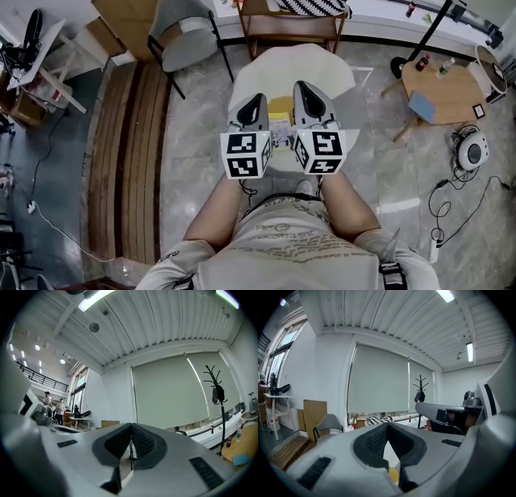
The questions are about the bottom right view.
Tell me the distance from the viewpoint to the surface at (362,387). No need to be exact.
About 1.4 m.

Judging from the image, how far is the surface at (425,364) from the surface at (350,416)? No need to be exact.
My estimate is 3.3 m.

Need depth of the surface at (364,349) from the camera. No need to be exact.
It's roughly 1.4 m from the lens.

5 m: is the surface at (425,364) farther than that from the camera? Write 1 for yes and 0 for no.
0

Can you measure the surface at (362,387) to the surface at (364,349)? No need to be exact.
My estimate is 1.1 m.

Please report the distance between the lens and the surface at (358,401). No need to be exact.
1.3 m from the camera.

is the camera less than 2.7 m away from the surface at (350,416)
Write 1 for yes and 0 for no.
1

